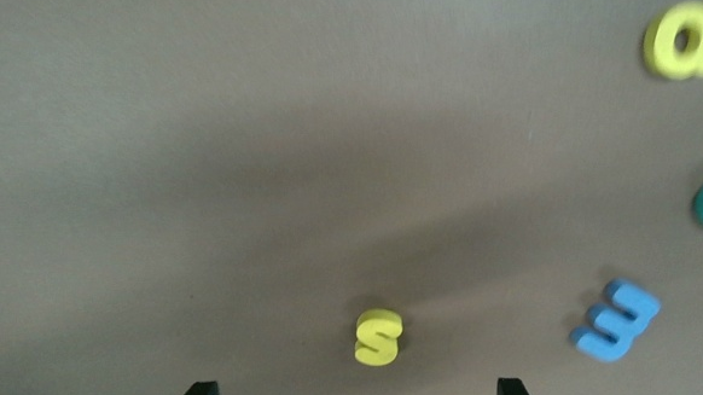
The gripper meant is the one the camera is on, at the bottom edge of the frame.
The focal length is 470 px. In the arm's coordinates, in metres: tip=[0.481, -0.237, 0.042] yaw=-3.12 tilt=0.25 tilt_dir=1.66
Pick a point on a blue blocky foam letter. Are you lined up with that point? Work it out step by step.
Blue blocky foam letter: pixel (615, 321)
Going straight down, the gripper lands at: (364, 320)
Gap right in the picture ≈ 0.112 m
Gap up in the picture ≈ -0.004 m
Picture right, in the arm's axes = (cos(yaw), sin(yaw)) = (cos(-3.12), sin(-3.12)) = (-1.000, -0.022)
Picture up, in the arm's axes = (-sin(yaw), cos(yaw)) = (0.022, -1.000)
Move = gap right × picture right + gap up × picture up = 0.112 × (-1.000, -0.022) + (-0.004) × (0.022, -1.000) = (-0.112, 0.002) m
Target = tip + move = (0.481, -0.237) + (-0.112, 0.002) = (0.369, -0.235) m
Length of the move = √((-0.112)² + 0.002²) = 0.112 m
Lined up (within 0.02 m)? 0.112 ≥ 0.02, so no
